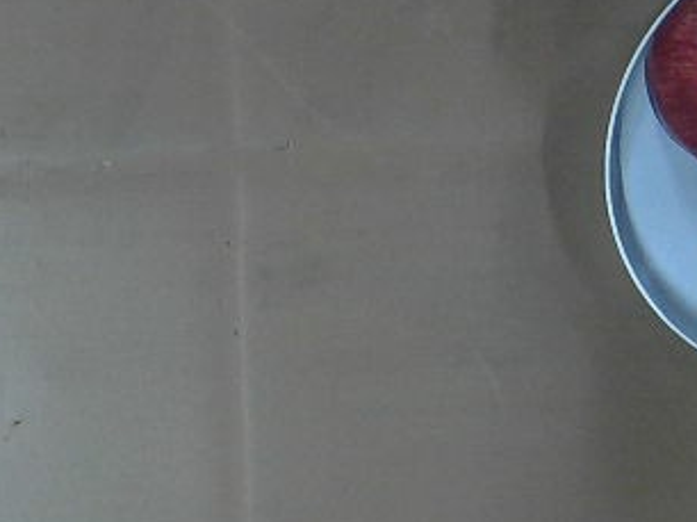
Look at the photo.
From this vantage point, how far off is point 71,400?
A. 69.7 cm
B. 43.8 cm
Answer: B.
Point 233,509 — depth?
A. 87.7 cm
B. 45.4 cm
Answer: B.
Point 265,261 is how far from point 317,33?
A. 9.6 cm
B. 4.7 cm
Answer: A.
